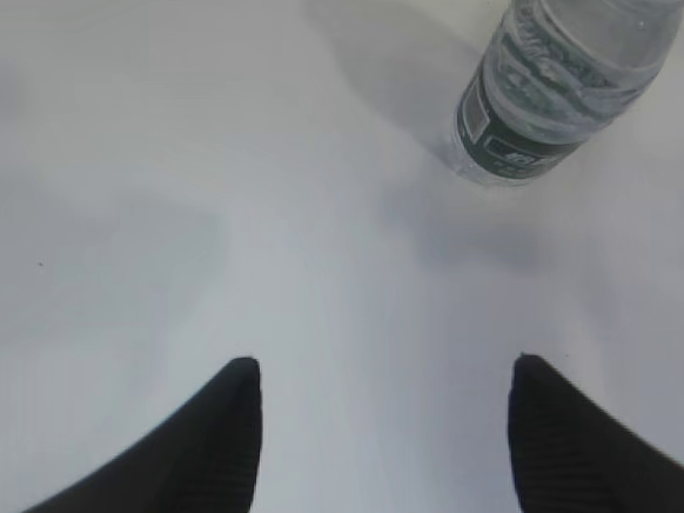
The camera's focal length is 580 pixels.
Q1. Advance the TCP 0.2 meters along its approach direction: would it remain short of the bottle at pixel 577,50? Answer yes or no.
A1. No.

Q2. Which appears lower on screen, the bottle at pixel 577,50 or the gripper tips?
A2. The gripper tips.

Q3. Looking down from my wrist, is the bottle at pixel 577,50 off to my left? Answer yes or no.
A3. No.

